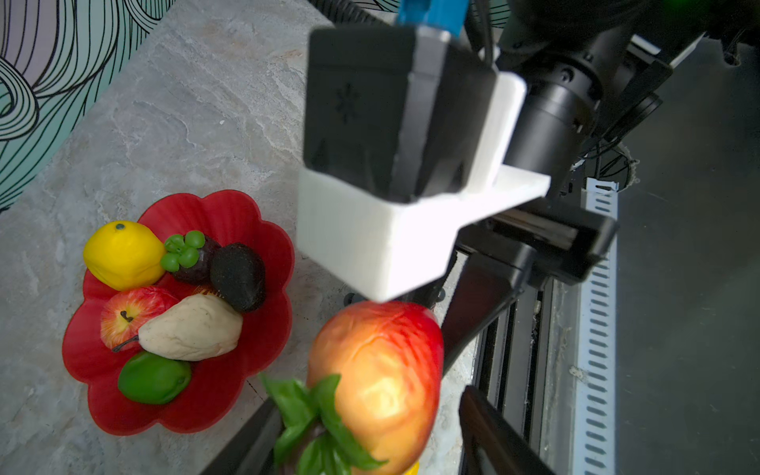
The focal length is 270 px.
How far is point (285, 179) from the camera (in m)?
0.399
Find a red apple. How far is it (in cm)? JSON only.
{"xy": [126, 312], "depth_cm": 27.5}
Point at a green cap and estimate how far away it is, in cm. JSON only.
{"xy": [190, 259], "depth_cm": 30.0}
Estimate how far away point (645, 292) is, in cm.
31.7
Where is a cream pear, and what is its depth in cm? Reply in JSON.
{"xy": [193, 328], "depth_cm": 26.6}
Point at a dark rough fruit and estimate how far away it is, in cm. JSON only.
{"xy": [238, 276], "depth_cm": 29.5}
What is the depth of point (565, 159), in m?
0.120
